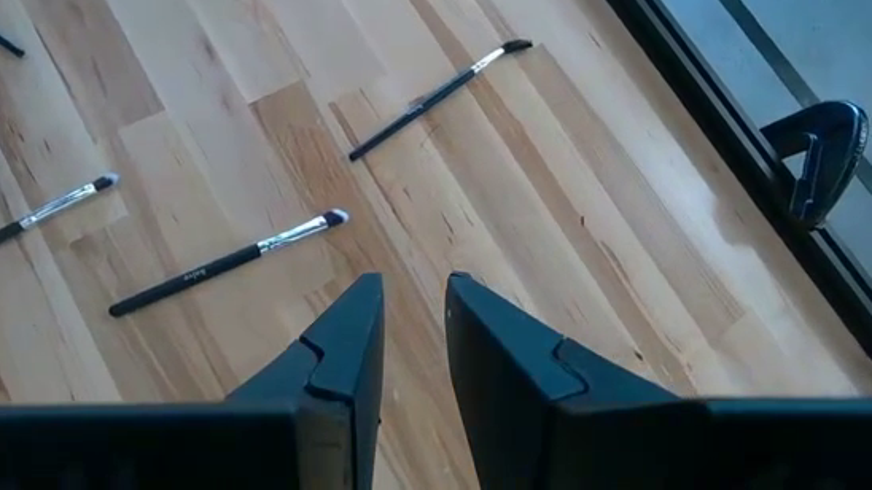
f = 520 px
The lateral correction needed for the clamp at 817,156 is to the right.
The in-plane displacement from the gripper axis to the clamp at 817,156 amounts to 29.1 cm right and 3.6 cm down.
